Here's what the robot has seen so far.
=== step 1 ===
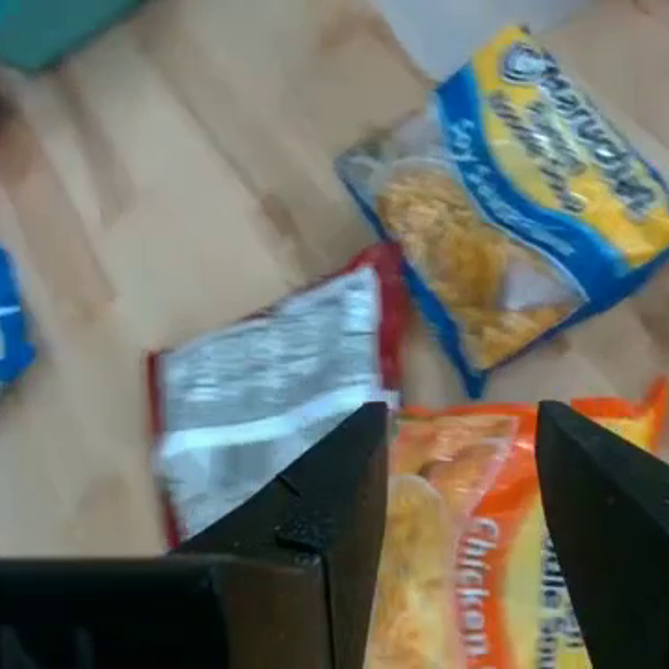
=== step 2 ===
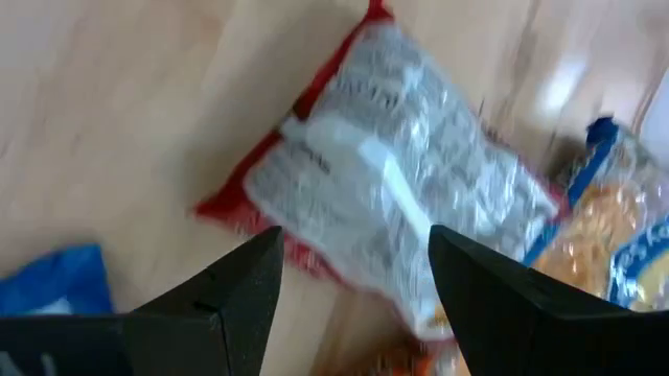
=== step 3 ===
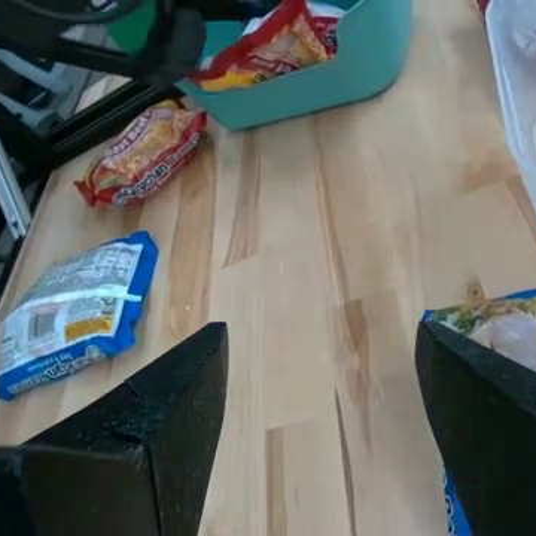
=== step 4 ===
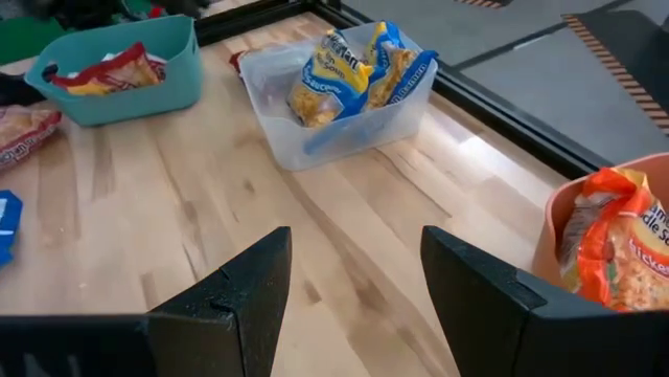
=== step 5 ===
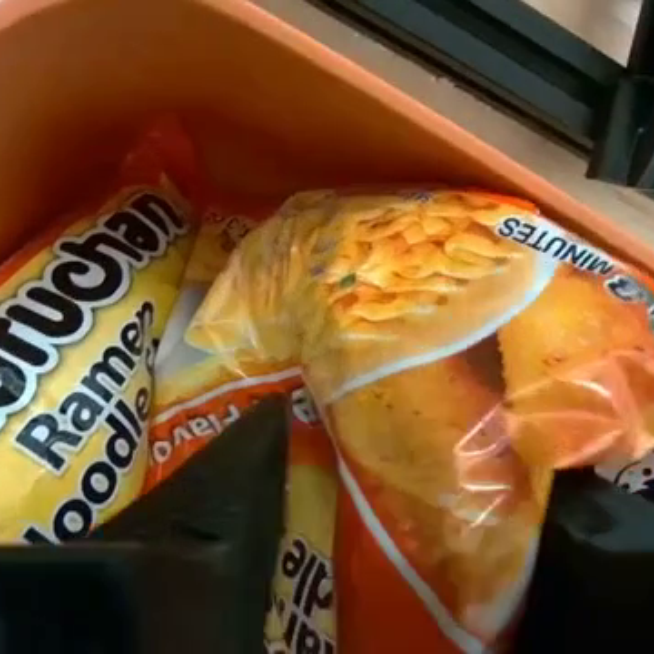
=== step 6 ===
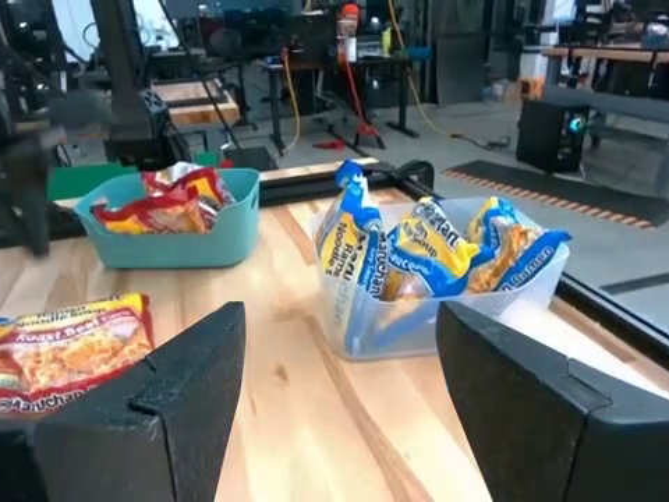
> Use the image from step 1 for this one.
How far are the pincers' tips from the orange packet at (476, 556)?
11.2 cm.
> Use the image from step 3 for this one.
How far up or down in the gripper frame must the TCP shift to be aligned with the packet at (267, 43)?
8.1 cm up.
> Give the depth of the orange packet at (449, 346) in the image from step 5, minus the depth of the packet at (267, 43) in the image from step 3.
-26.0 cm.
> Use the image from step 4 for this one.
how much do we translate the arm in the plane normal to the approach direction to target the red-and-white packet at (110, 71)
27.1 cm left, 4.2 cm up.
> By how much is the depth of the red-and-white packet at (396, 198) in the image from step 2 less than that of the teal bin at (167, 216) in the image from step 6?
35.0 cm.
